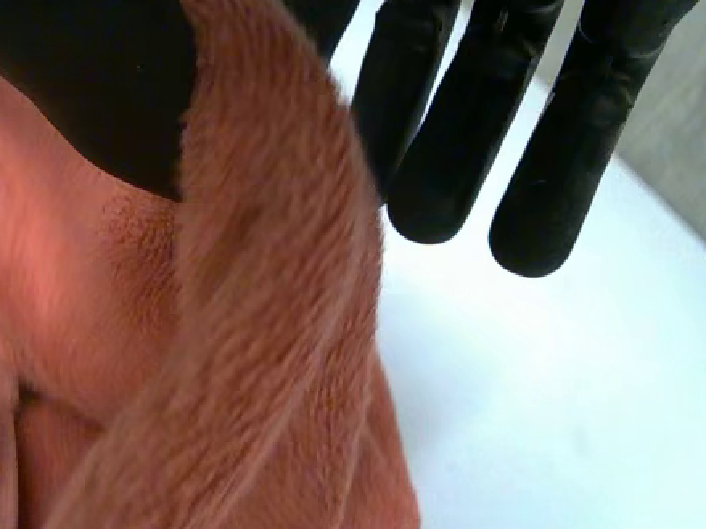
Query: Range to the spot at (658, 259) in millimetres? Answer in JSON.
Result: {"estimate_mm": 552}
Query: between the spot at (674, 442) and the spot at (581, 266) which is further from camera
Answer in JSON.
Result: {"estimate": "spot at (581, 266)"}
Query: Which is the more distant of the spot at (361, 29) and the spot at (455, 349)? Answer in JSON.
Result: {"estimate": "spot at (361, 29)"}
